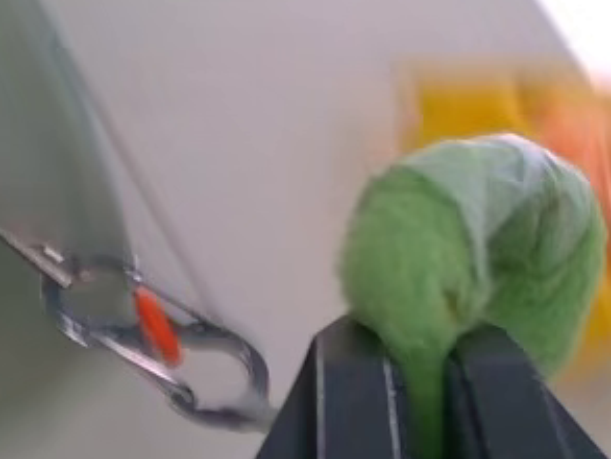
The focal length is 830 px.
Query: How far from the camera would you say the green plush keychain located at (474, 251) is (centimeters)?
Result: roughly 8.5 cm
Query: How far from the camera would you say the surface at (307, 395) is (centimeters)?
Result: roughly 7.4 cm
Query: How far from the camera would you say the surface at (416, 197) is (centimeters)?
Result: roughly 8.8 cm
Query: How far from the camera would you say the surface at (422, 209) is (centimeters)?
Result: roughly 8.6 cm
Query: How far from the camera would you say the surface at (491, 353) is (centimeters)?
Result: roughly 7.8 cm
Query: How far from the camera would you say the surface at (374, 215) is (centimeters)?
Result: roughly 8.7 cm
